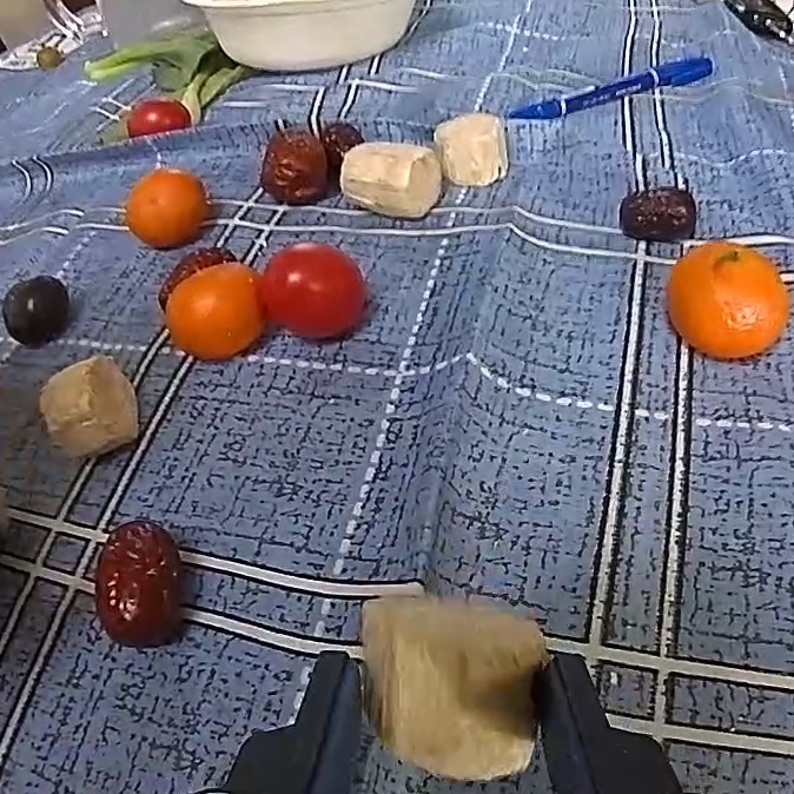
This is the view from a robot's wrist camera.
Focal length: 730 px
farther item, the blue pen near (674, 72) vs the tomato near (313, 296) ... blue pen
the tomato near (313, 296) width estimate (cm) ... 3.1
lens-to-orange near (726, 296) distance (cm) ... 18.3
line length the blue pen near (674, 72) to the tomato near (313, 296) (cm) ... 25.5
